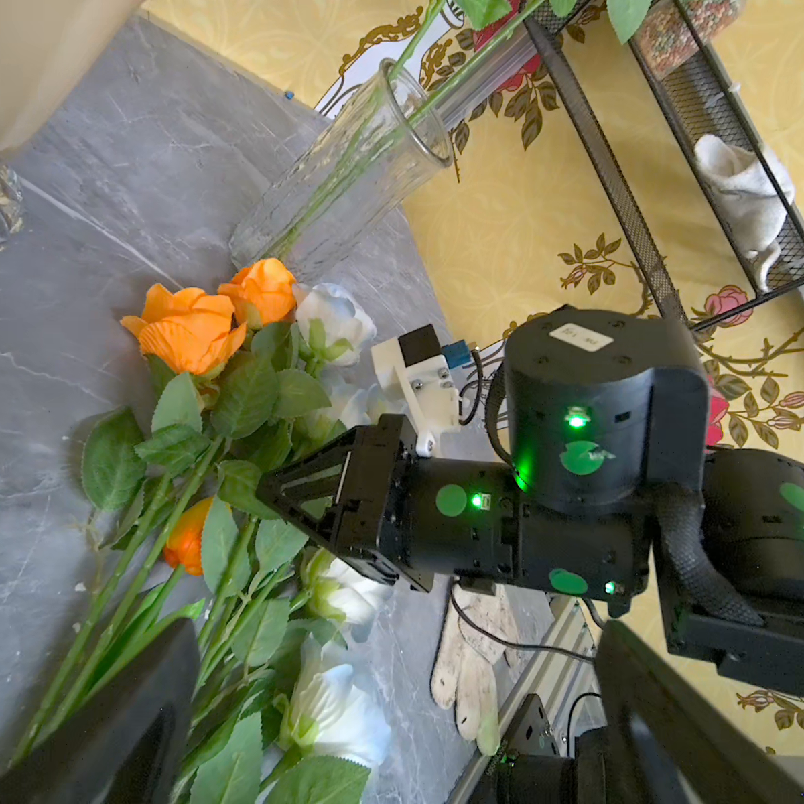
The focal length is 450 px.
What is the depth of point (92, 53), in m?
0.179
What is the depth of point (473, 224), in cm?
73.5
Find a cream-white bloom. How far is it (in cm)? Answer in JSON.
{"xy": [336, 724], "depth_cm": 25.6}
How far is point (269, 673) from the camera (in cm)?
28.3
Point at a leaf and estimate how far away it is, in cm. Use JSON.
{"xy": [112, 470], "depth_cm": 25.9}
